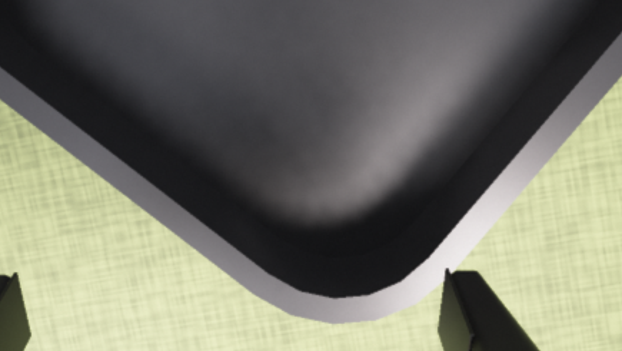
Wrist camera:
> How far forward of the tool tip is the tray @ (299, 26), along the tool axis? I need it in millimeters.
Looks like 79 mm.
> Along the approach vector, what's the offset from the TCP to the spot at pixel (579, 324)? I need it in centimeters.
Roughly 4.8 cm.
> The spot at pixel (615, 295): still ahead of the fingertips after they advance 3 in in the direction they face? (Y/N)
N
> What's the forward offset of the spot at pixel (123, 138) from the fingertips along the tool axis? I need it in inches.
The spot at pixel (123, 138): 2.3 in.
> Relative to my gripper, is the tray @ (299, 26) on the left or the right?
Right, as far as I can tell.
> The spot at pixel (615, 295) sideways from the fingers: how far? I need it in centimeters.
Something like 11.3 cm to the right.
